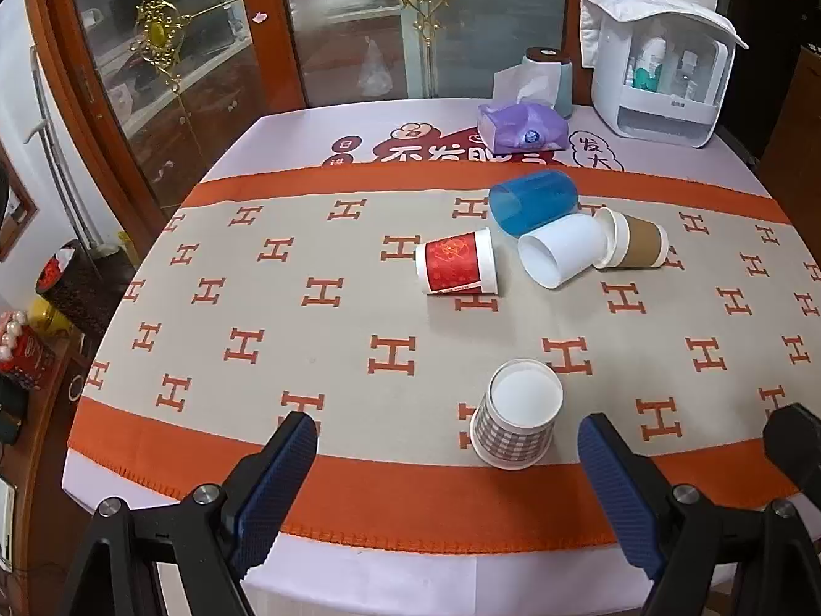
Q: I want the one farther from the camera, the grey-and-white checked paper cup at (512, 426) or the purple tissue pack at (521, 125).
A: the purple tissue pack
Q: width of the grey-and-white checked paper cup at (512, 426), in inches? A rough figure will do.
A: Roughly 2 inches.
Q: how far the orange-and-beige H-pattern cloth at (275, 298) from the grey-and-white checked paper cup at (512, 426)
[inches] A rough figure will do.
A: Roughly 13 inches in a straight line.
